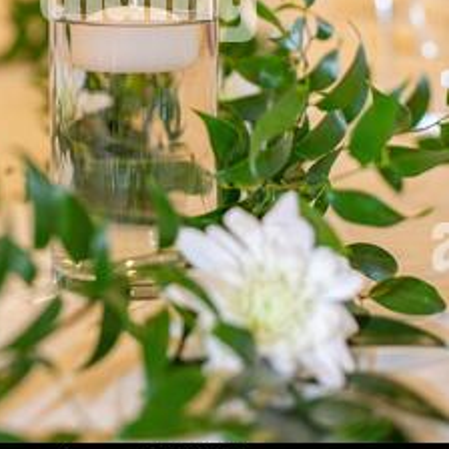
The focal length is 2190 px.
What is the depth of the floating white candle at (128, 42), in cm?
108.7
